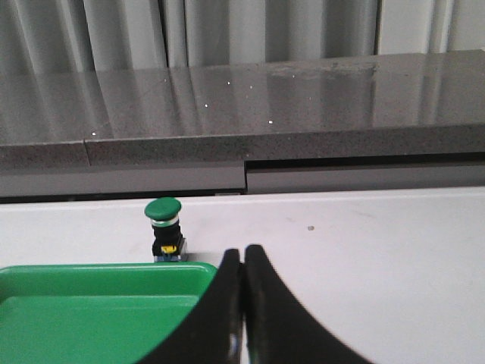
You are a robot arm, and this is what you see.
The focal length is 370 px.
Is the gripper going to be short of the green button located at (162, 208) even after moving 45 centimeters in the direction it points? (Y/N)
N

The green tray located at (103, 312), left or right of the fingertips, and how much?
About 13.6 centimeters to the left.

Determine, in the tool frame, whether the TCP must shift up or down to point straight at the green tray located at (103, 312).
It's down in the gripper's frame.

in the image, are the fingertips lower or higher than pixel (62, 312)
The fingertips are higher in the image.

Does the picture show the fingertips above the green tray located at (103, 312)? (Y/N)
Y.

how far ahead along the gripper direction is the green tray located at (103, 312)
19.4 centimeters along the approach axis.

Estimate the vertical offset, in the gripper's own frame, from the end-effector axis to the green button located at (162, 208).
Move the gripper 9.7 centimeters down.

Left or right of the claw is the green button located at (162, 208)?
Left for the green button located at (162, 208).

